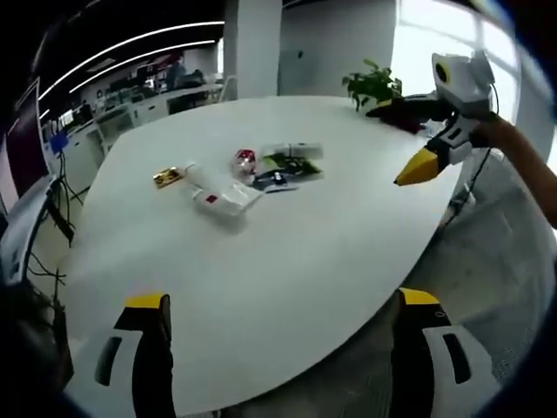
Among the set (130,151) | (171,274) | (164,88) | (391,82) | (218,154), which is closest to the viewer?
(171,274)

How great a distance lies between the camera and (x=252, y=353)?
0.143m

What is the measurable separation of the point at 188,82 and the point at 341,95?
8.126 feet

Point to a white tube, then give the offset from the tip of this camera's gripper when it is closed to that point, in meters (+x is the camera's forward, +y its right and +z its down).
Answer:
(218, 193), offset (0.155, -0.099, -0.074)

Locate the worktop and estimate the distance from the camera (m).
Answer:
[287,252], 0.237 m

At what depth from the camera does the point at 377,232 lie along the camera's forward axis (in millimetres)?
266

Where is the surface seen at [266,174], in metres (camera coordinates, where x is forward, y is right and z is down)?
(0.356, -0.030, -0.067)

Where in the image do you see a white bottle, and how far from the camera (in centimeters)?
(292, 151), 40.9 centimeters

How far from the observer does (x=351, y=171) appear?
0.399 m

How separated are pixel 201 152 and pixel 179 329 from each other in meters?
0.416

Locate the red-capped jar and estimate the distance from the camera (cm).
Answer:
[243, 160], 35.2 cm

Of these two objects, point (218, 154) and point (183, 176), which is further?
point (218, 154)

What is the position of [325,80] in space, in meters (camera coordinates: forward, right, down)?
(2.413, 0.695, -2.083)

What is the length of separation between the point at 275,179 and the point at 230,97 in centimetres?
271.5

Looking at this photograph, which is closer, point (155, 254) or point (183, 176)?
point (155, 254)

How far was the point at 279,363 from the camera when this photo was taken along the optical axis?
0.136 m

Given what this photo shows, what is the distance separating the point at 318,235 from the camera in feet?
0.855

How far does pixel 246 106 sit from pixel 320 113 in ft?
1.230

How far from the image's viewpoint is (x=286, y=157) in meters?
0.413

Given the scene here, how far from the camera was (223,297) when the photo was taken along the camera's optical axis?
0.613 ft

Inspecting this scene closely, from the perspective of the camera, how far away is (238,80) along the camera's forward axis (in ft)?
7.356
